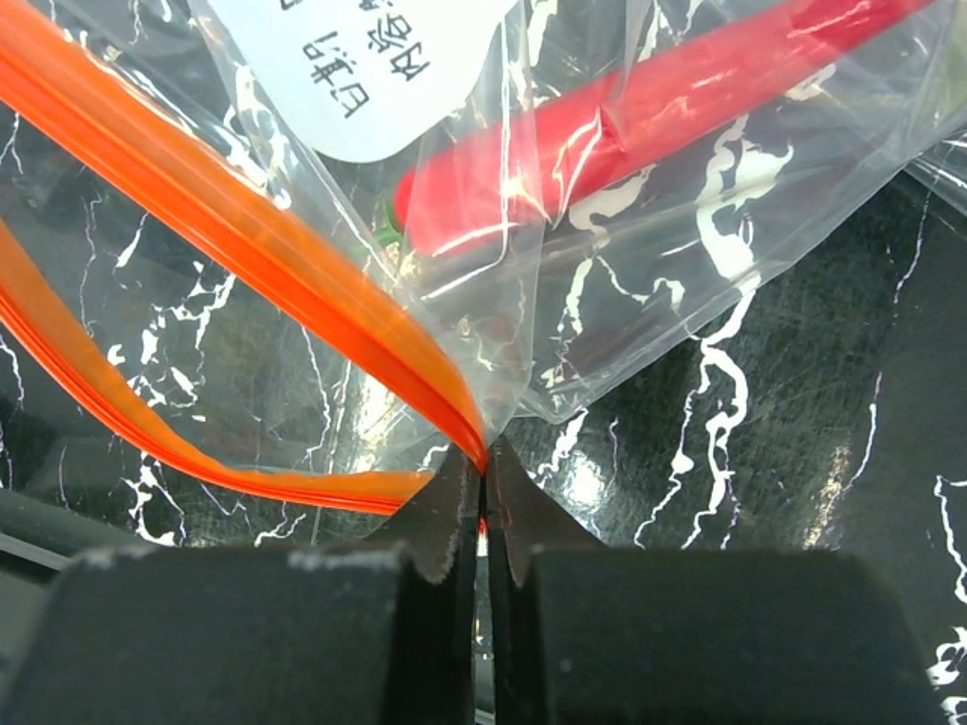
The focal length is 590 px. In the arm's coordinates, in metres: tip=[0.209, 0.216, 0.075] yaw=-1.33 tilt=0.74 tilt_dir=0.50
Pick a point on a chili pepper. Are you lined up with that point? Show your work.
Chili pepper: at (605, 129)
Where the gripper would land if lowered vertically: (527, 395)
Gap right in the image ~ 0.027 m
Gap up in the image ~ 0.087 m
Image right, in the arm's axes = (cos(yaw), sin(yaw)) = (cos(-1.33), sin(-1.33)) = (0.238, -0.971)
Image up, in the arm's axes = (-sin(yaw), cos(yaw)) = (0.971, 0.238)
Move = gap right * image right + gap up * image up = 0.027 * (0.238, -0.971) + 0.087 * (0.971, 0.238) = (0.091, -0.006) m
Goal = tip + move = (0.209, 0.216) + (0.091, -0.006) = (0.300, 0.210) m
Length of the move = sqrt(0.091**2 + (-0.006)**2) = 0.091 m
Lined up (within 0.02 m)? 0.091 >= 0.02, so no
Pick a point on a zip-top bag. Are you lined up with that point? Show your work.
Zip-top bag: at (605, 272)
Where the gripper would land if lowered vertically: (527, 395)
Gap right in the image ~ 0.026 m
Gap up in the image ~ 0.043 m
Image right, in the arm's axes = (cos(yaw), sin(yaw)) = (cos(-1.33), sin(-1.33)) = (0.238, -0.971)
Image up, in the arm's axes = (-sin(yaw), cos(yaw)) = (0.971, 0.238)
Move = gap right * image right + gap up * image up = 0.026 * (0.238, -0.971) + 0.043 * (0.971, 0.238) = (0.048, -0.015) m
Goal = tip + move = (0.209, 0.216) + (0.048, -0.015) = (0.257, 0.201) m
Length of the move = sqrt(0.048**2 + (-0.015)**2) = 0.050 m
Lined up (within 0.02 m)? 0.050 >= 0.02, so no
